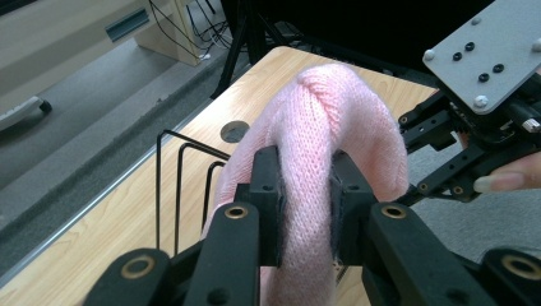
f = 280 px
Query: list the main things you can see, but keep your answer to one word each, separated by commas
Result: fabric, gripper, table, rack, plate, cables, carpet, hand
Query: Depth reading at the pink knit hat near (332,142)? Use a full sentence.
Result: In camera coordinates, the pink knit hat near (332,142) has a depth of 9.6 centimetres.
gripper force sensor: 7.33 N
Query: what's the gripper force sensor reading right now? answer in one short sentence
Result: the gripper force sensor reads 7.33 N.
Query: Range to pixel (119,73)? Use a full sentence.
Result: From the lens, pixel (119,73) is about 166.2 centimetres away.
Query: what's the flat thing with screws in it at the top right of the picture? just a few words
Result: a grey metal plate
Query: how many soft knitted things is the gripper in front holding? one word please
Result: one
